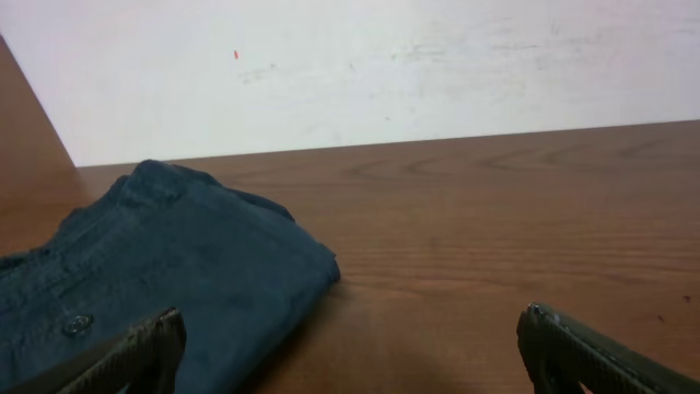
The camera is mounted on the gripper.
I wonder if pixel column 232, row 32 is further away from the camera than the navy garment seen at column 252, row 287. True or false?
True.
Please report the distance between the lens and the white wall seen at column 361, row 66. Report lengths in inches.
About 22.0 in.
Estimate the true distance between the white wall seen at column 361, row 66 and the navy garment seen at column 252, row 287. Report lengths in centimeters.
About 42.4 cm.
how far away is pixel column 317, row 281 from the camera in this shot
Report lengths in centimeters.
About 25.2 cm.
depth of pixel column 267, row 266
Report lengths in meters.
About 0.251 m.
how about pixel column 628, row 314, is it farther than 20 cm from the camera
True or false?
True.
